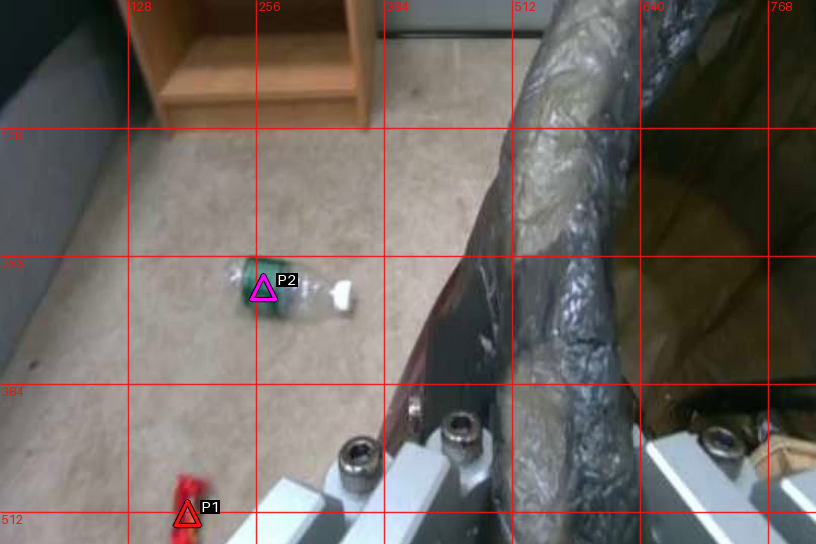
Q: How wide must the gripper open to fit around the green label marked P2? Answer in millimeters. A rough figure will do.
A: 53 mm
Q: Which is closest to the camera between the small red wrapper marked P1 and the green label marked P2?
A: the small red wrapper
